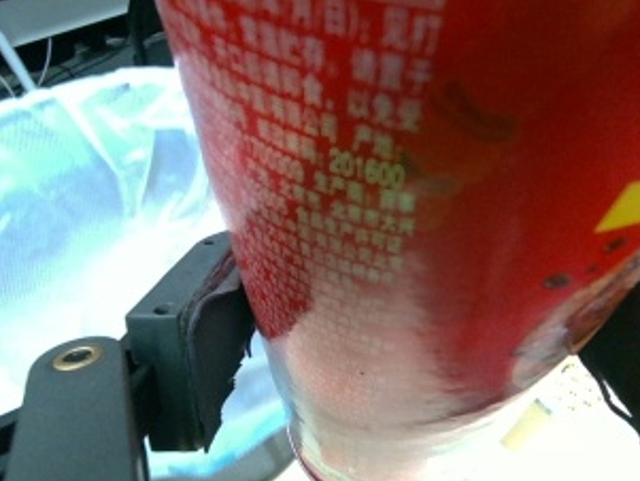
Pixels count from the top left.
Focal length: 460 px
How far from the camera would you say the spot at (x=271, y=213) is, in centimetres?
Estimated at 5.1 centimetres.
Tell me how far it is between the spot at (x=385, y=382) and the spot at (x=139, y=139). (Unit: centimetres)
Roughly 32.0 centimetres.
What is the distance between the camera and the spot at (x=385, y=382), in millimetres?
Somewhere near 67 millimetres.
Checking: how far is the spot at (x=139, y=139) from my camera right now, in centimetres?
Close to 34.1 centimetres.
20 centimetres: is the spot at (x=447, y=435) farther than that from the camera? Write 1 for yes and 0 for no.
0
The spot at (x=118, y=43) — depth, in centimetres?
Looks like 220.3 centimetres.
